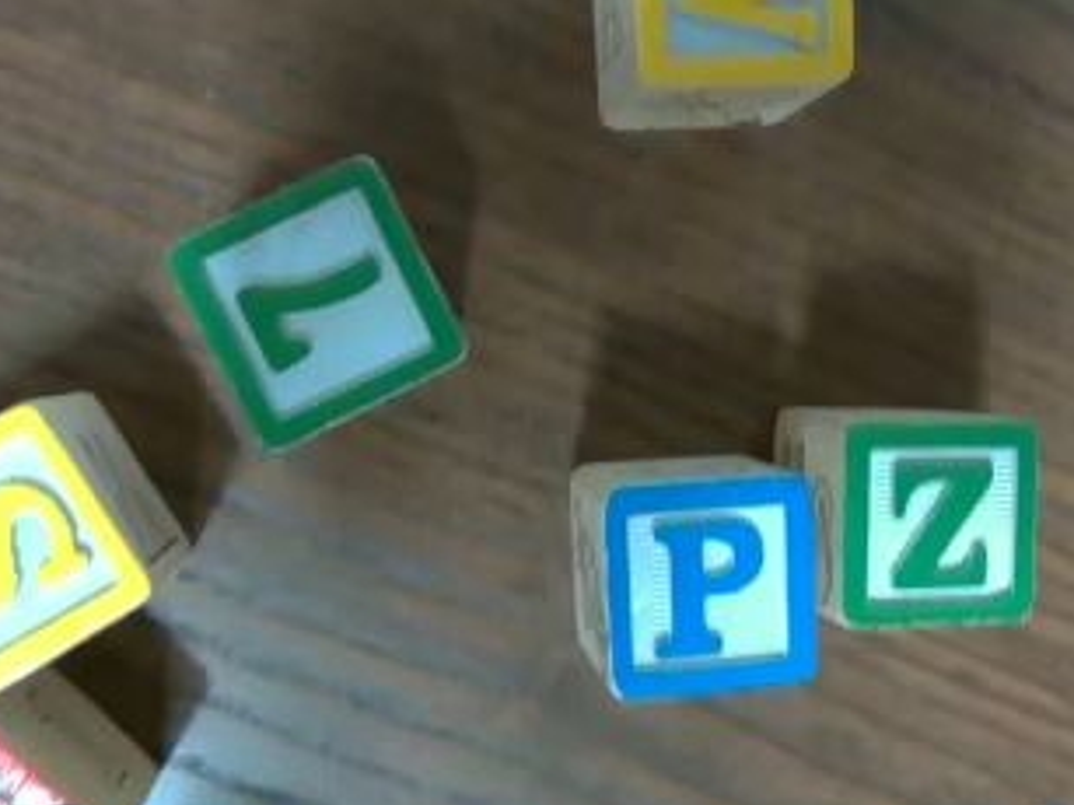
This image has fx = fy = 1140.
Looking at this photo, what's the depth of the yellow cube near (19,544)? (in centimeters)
roughly 14.5 centimetres
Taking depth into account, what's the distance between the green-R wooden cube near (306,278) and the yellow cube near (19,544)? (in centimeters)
roughly 5.0 centimetres
